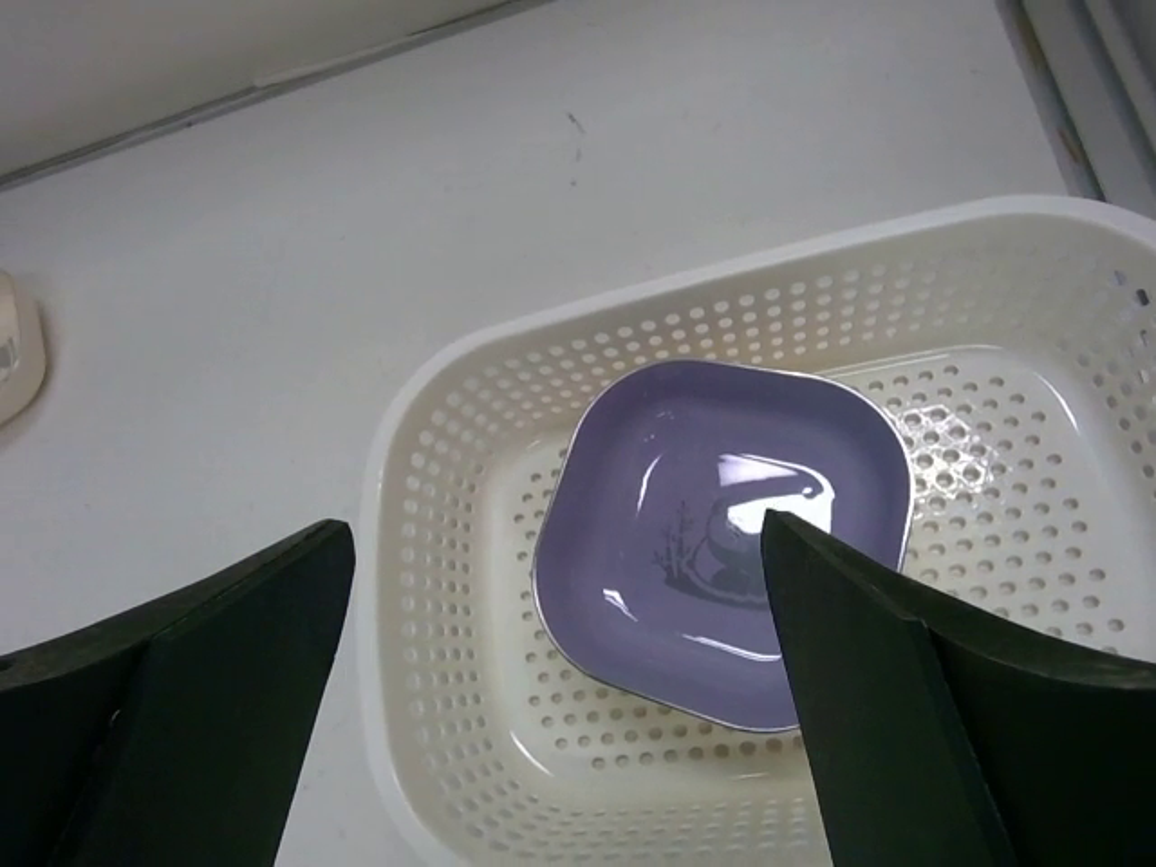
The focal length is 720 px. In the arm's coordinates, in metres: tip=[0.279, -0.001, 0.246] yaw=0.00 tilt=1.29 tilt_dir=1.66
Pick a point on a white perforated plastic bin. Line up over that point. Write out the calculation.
White perforated plastic bin: at (994, 324)
Spot straight below the gripper: (694, 637)
Gap right in the image ≈ 0.148 m
Gap up in the image ≈ 0.138 m
Image right, in the arm's axes = (cos(yaw), sin(yaw)) = (cos(0.00), sin(0.00)) = (1.000, 0.000)
Image up, in the arm's axes = (-sin(yaw), cos(yaw)) = (0.000, 1.000)
Move = gap right × image right + gap up × image up = 0.148 × (1.000, 0.000) + 0.138 × (0.000, 1.000) = (0.148, 0.138) m
Goal = tip + move = (0.279, -0.001) + (0.148, 0.138) = (0.427, 0.137) m
Distance to move = √(0.148² + 0.138²) = 0.202 m
Already lined up (within 0.02 m)? 0.202 ≥ 0.02, so no
